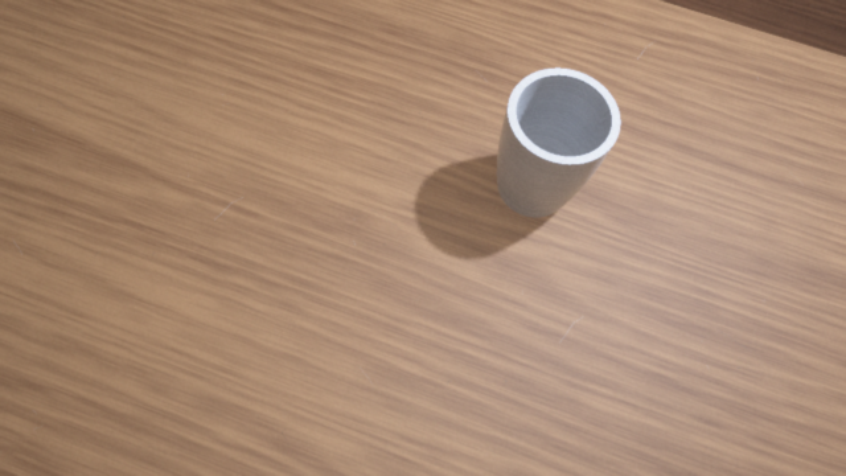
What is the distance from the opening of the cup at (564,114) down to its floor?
3.1 inches.
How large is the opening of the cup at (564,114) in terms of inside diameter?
2.1 inches.
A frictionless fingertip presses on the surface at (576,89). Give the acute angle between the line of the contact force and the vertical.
90 deg.
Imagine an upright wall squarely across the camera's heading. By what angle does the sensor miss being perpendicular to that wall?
24 deg.
